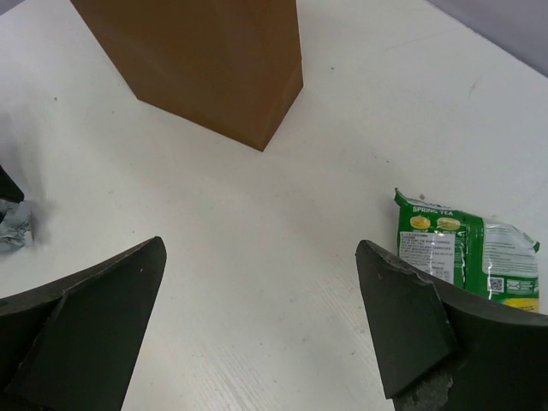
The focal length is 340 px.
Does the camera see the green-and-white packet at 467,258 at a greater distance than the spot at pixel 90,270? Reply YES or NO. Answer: YES
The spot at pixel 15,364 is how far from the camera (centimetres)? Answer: 6.5 centimetres
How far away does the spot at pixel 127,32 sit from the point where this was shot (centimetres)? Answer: 33.3 centimetres
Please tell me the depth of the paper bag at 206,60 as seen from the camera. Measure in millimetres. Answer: 300 millimetres
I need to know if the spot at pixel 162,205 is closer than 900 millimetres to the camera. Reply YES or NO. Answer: YES
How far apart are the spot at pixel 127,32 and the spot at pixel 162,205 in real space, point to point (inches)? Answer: 7.4 inches
